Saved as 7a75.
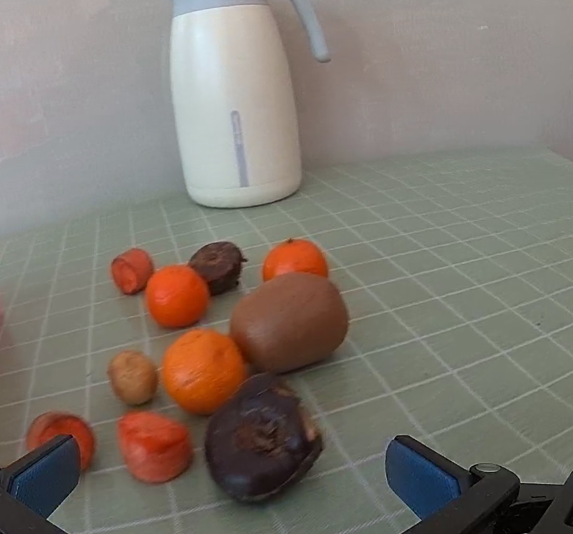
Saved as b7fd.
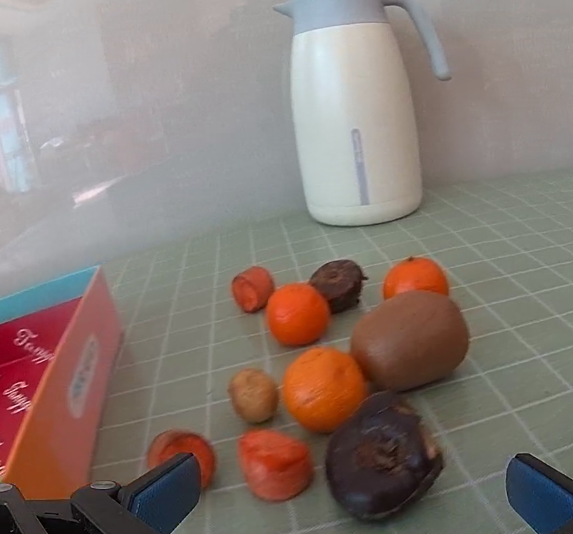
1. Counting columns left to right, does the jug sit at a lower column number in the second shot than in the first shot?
No
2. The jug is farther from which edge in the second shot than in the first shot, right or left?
Left
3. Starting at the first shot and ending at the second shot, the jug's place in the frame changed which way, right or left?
Right
